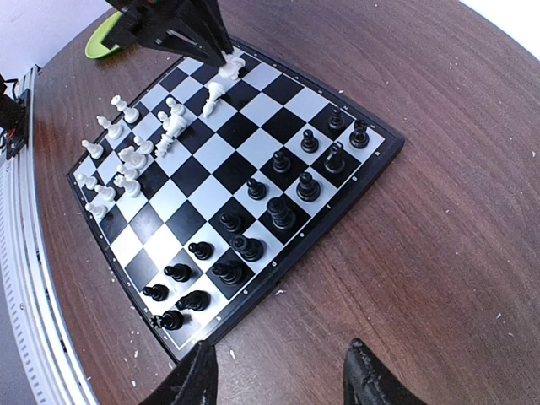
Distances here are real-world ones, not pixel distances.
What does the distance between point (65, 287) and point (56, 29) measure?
630 mm

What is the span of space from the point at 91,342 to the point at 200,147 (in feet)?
0.808

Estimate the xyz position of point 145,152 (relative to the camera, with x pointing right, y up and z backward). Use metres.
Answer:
(-0.136, 0.051, -0.279)

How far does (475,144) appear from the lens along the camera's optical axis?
0.233m

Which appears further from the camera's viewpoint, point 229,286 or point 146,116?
point 146,116

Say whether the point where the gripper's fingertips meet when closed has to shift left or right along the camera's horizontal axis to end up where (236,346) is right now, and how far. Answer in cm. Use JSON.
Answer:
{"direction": "left", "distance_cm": 3.4}

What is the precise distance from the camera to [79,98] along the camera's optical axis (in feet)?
1.262

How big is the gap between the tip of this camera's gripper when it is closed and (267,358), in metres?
0.142

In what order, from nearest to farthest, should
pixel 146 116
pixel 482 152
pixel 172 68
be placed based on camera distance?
pixel 482 152 < pixel 146 116 < pixel 172 68

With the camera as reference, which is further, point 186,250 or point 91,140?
point 91,140

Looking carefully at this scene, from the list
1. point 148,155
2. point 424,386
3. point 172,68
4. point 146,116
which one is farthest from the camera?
point 172,68

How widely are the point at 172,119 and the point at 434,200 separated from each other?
0.856ft

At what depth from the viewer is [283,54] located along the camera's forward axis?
1.031 ft

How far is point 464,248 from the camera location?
207 mm

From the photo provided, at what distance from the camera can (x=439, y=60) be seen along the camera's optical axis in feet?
0.893

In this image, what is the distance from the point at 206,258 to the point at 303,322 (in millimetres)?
96

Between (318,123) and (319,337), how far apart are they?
18.5 centimetres

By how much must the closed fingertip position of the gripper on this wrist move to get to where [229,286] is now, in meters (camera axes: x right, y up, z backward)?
(-0.038, -0.014, -0.129)

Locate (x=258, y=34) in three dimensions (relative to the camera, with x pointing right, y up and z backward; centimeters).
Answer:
(-2.1, 22.0, -33.6)

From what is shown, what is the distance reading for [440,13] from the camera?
0.299 metres

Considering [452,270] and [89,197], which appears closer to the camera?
[452,270]

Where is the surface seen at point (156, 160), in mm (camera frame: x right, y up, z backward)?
(-122, 41, -277)

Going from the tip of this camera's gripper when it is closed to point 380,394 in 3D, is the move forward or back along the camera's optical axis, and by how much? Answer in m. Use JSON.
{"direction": "back", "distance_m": 0.036}

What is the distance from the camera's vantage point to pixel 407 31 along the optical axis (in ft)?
0.968

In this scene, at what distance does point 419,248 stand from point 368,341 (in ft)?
0.286

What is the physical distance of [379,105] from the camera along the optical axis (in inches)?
10.52

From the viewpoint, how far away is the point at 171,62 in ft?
1.157
